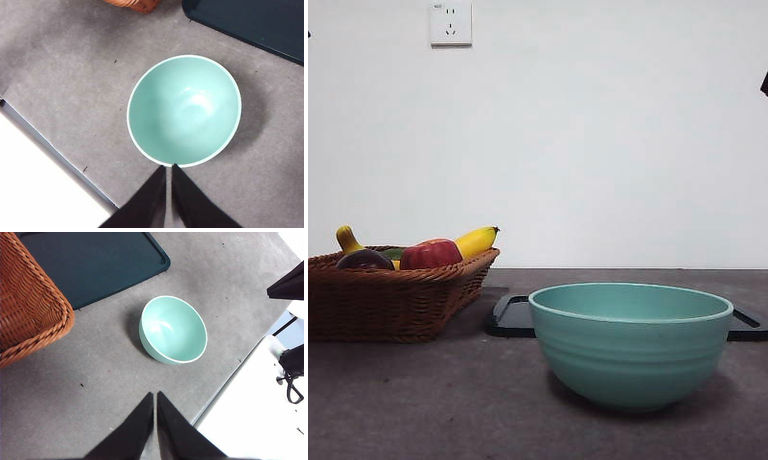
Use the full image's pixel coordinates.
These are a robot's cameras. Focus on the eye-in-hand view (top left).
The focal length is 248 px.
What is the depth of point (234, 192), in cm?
26.5
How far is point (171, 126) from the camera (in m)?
0.30
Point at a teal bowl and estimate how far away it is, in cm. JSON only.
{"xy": [184, 111], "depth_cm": 30.2}
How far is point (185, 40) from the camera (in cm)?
33.9
